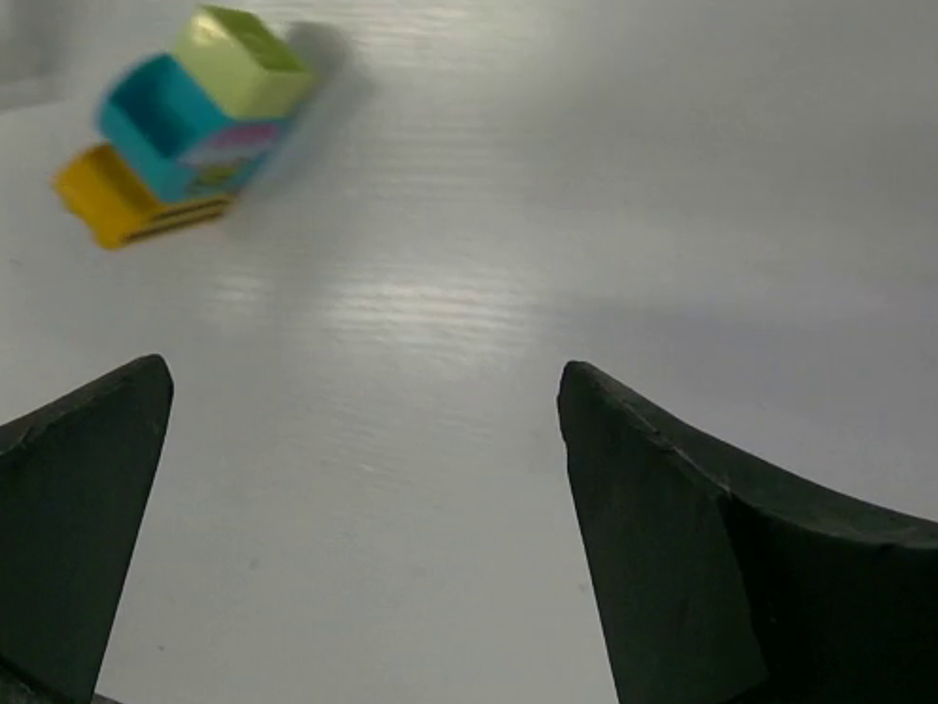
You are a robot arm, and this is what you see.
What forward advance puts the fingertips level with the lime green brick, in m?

0.115 m

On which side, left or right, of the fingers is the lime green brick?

left

